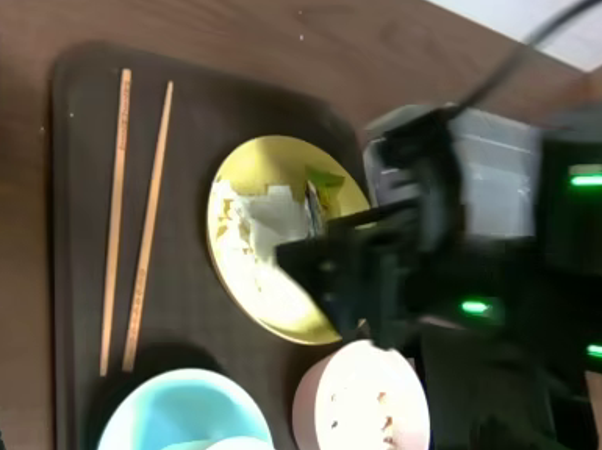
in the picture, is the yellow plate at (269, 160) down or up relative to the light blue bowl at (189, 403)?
up
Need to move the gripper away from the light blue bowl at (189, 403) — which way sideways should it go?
right
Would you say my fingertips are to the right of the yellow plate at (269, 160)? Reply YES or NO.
NO
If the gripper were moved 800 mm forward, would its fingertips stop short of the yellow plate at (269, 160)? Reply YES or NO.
NO
